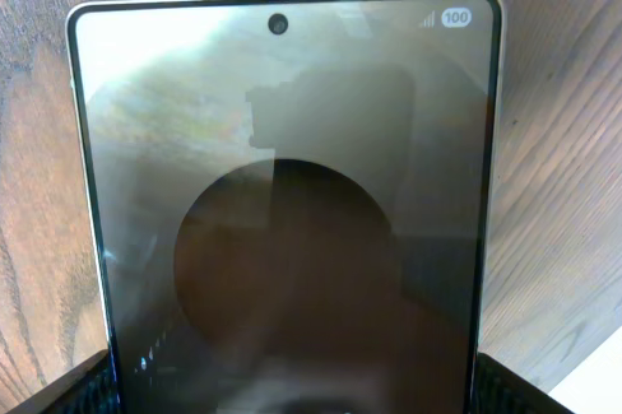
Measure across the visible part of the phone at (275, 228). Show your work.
True span ≈ 7.6 cm
Opposite edges: (92, 228), (484, 228)
Span in pixels = 484 - 92 = 392 px
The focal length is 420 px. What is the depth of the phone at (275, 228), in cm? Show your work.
Depth = focal length * true span / span in pixels = 420 * 7.6 / 392 = 8.1 cm
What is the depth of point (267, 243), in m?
0.080
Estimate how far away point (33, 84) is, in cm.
13.3
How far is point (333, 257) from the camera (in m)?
0.080
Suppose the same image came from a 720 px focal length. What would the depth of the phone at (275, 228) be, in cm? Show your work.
Depth = focal length * true span / span in pixels = 720 * 7.6 / 392 = 14.0 cm
